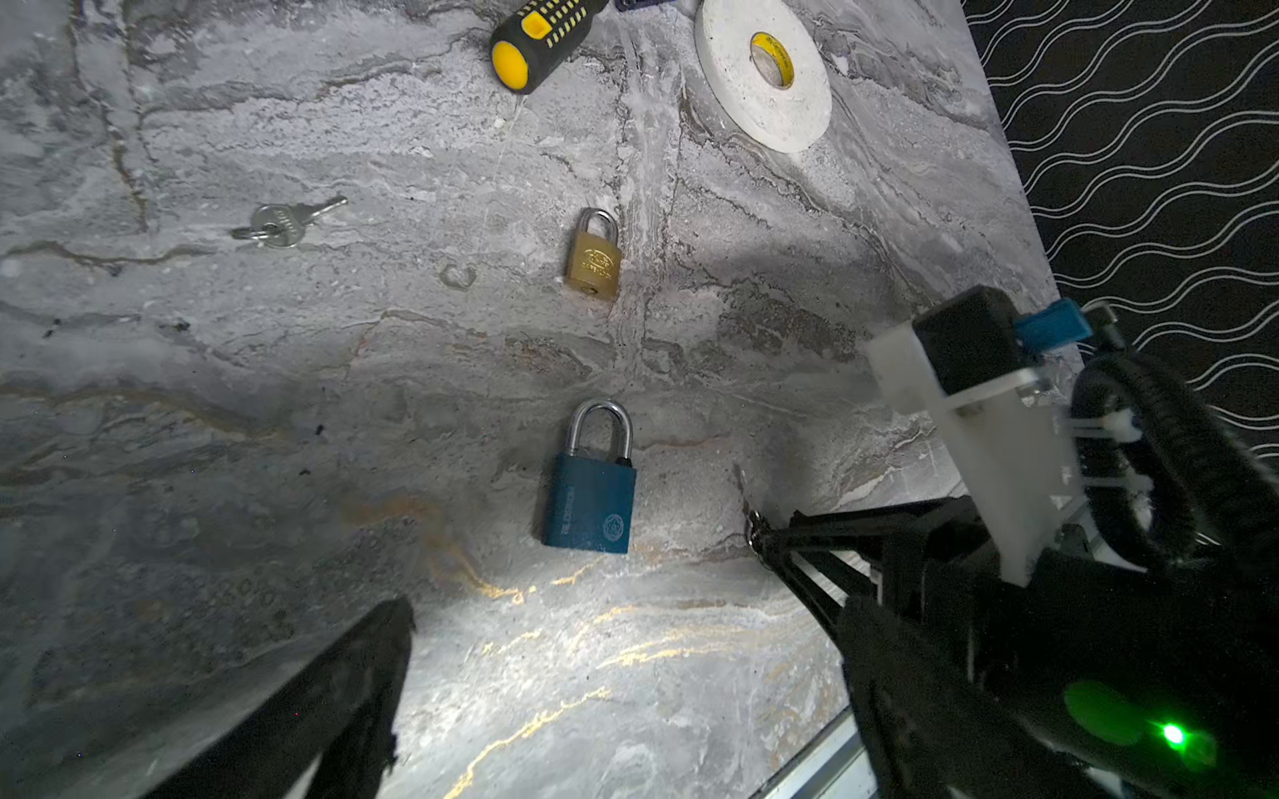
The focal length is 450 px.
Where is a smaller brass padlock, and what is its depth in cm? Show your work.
Location: (593, 275)
Opposite edges: (573, 246), (622, 258)
Size in the image = √((622 - 573)² + (258 - 246)²) = 50 px
True size ≈ 2.4 cm
Distance = focal length × true size / size in the image = 450 × 2.4 / 50 = 21.6 cm
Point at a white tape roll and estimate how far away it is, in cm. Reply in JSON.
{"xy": [783, 114], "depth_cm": 30.7}
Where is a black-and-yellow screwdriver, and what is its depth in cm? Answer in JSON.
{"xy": [543, 31], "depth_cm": 20.3}
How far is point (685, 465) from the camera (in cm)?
22.7
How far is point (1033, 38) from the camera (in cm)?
52.0
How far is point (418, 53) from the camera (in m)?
0.203
